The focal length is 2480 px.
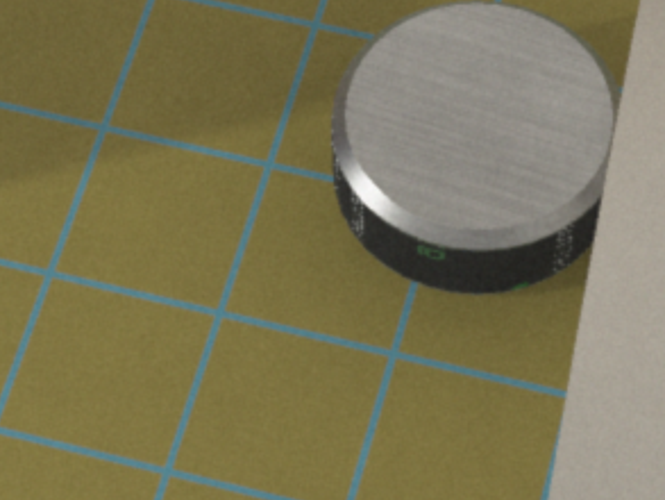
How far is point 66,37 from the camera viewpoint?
77.7 cm

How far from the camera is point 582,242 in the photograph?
72.2cm

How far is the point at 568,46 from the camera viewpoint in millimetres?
729

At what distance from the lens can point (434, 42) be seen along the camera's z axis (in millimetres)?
731

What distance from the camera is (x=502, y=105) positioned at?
0.72m
